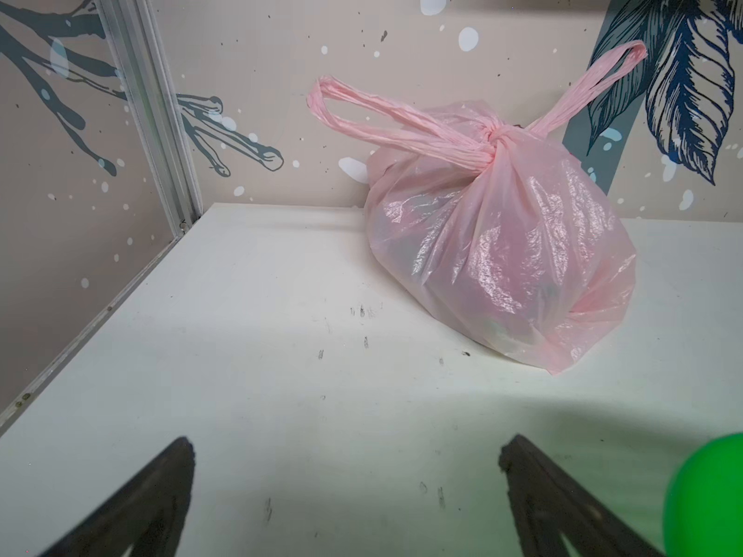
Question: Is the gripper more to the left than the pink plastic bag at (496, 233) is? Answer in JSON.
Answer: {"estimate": true}

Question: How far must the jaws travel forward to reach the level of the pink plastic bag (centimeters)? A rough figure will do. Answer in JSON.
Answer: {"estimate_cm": 15}

